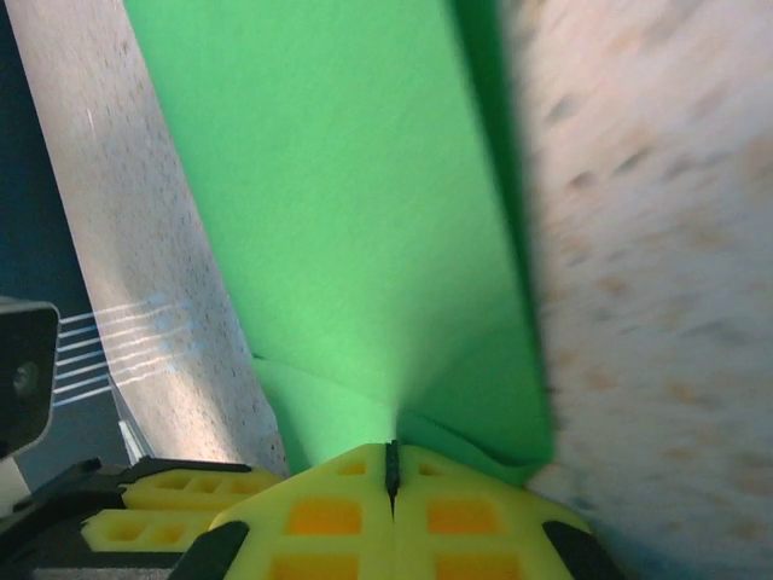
How much should the claw move across and up or down to aim at the green paper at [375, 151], in cm? Digits only. Use signs: + is left and down.

0.3, -6.0

So how far away from us is the green paper in this picture, in cm? Digits only.

7.2

